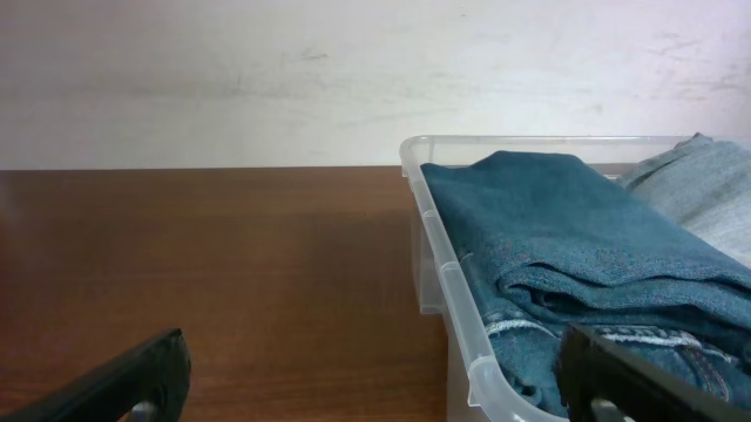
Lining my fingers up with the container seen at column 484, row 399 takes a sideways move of 1.5 in to the right.
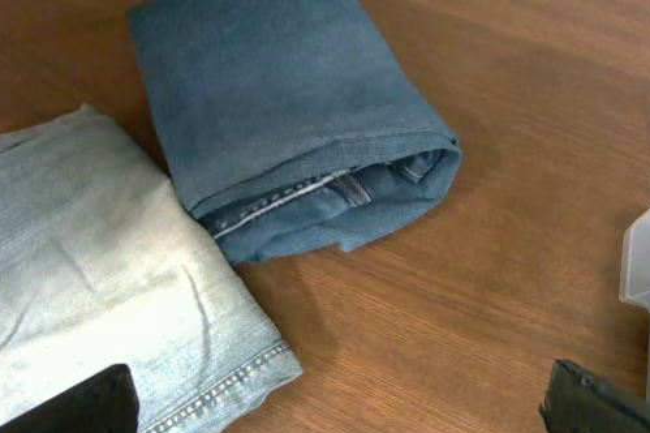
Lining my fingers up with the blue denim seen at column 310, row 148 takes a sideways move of 0.8 in to the left.
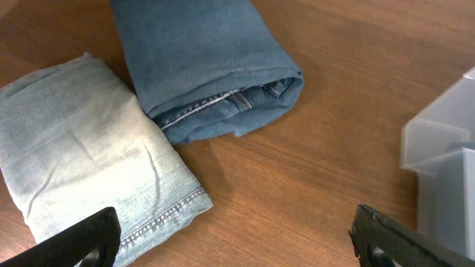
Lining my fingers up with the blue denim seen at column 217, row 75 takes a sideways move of 0.9 in to the left.
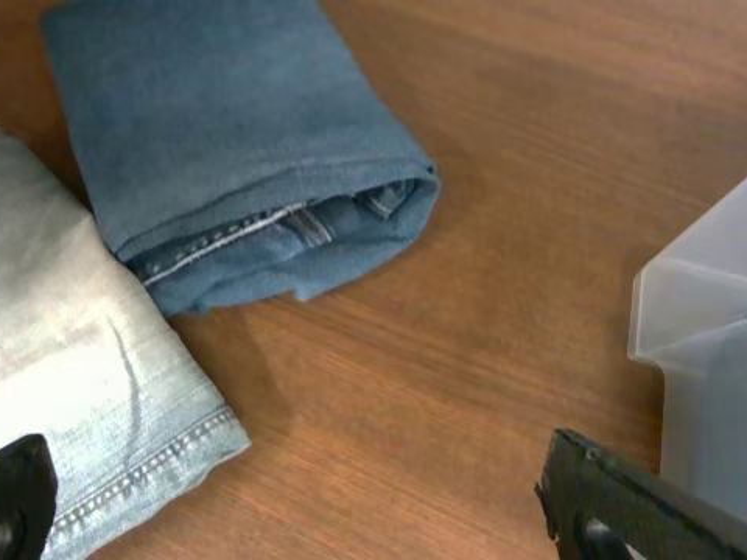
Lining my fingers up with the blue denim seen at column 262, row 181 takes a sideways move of 0.9 in to the left.
